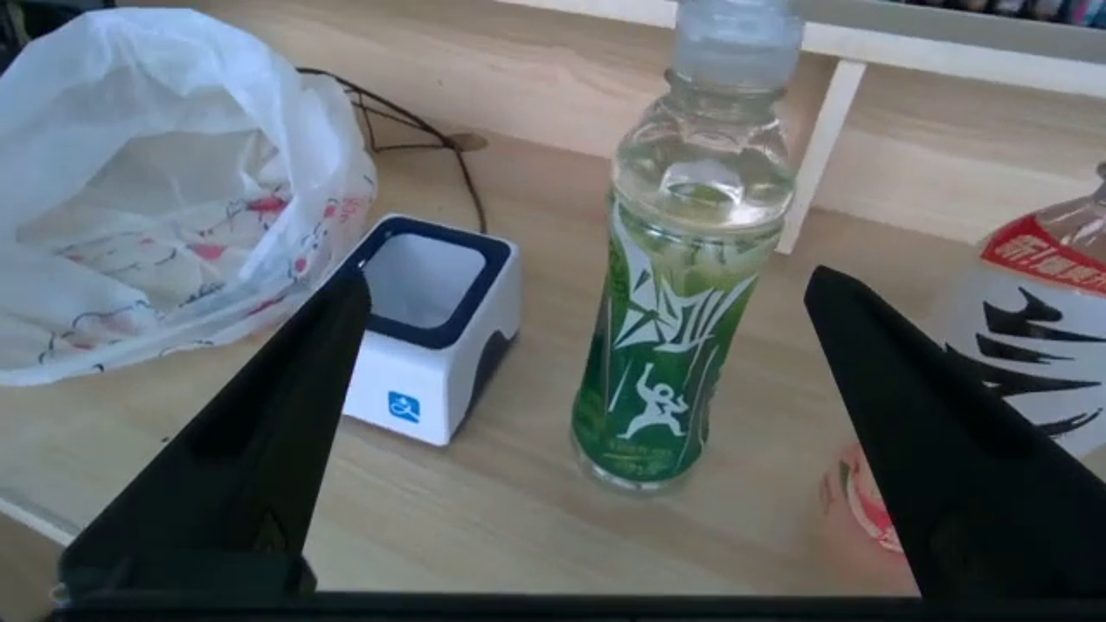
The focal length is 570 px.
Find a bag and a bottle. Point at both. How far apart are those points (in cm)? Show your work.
Bag: at (190, 171), depth: about 50.9 cm
Bottle: at (704, 175), depth: about 18.0 cm
Gap in the image plane: about 38.3 cm
Depth gap = 50.9 - 18.0 = 32.9 cm
Total distance = sqrt(gap in the image plane^2 + depth gap^2) = sqrt(38.3^2 + 32.9^2) = 50.5 cm
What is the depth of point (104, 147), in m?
0.477
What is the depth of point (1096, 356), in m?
0.156
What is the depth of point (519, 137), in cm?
62.1
